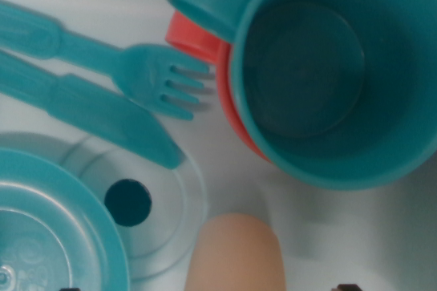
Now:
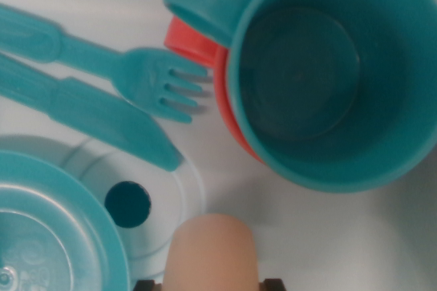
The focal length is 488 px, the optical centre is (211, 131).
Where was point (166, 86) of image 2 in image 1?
[167, 83]
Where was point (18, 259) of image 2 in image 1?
[15, 258]
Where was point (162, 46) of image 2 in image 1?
[163, 41]
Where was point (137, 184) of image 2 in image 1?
[137, 182]
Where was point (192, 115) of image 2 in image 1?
[194, 112]
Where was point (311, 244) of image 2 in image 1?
[313, 243]
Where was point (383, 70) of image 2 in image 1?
[388, 67]
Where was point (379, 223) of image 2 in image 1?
[383, 222]
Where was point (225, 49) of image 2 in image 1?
[228, 44]
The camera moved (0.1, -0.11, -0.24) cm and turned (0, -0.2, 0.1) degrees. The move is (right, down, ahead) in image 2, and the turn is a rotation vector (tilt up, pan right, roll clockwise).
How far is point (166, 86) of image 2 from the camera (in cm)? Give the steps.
Same point in image 1: (167, 83)
Lens distortion: small
Corrected for the turn = (167, 83) rotated by (0, 0.2, -0.1) degrees = (169, 83)
Shift in x = 169 − 166 = 3 px, too small to triangulate
Estimated depth ≈ 18.2 cm
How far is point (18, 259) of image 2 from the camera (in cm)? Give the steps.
Same point in image 1: (15, 258)
Lens distortion: small
Corrected for the turn = (15, 258) rotated by (0, 0.2, -0.1) degrees = (17, 258)
Shift in x = 17 − 18 = -1 px, too small to triangulate
Estimated depth ≈ 18.6 cm
